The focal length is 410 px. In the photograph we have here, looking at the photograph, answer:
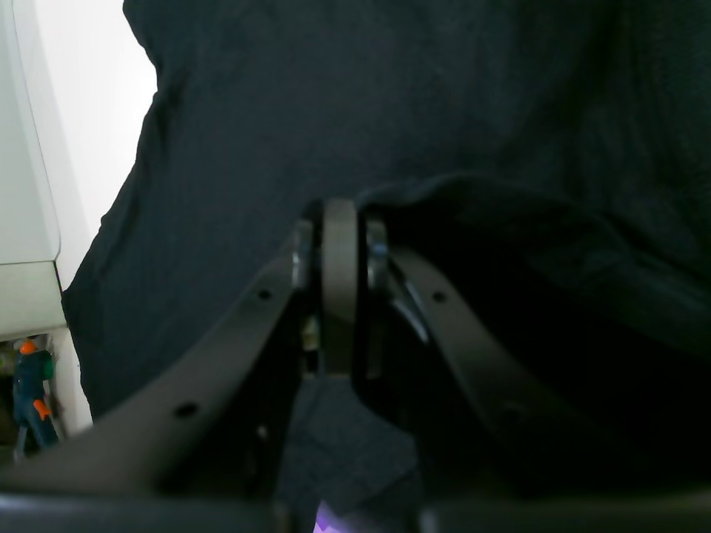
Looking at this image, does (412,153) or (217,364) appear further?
(412,153)

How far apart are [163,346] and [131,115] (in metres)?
0.203

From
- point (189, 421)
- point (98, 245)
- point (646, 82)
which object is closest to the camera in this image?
point (189, 421)

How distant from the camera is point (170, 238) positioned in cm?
32.1

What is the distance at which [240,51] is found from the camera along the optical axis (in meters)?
0.231

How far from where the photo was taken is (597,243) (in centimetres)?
11.3

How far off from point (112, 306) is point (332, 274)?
1.425 feet

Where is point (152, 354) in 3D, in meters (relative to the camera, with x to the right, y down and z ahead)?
(-0.187, 0.081, 0.373)

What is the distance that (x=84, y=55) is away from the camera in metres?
0.417

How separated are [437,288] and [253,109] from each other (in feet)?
0.615

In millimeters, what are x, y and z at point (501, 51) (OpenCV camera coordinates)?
(48, -71, 134)

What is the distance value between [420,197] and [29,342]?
80.2 centimetres

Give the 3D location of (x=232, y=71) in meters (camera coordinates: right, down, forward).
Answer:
(-0.073, -0.116, 0.239)

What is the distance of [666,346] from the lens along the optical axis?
0.344 feet

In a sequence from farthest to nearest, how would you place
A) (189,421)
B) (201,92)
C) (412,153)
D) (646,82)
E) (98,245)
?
(98,245) → (201,92) → (412,153) → (646,82) → (189,421)

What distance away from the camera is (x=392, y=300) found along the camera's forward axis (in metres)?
0.089

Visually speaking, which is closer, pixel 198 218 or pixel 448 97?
pixel 448 97

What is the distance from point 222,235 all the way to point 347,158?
0.393ft

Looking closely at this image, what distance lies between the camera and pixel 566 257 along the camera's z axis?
118 mm

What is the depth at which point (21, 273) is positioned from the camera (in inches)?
21.70

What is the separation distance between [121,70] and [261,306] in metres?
0.379

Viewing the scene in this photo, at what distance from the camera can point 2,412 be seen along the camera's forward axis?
50.50 inches
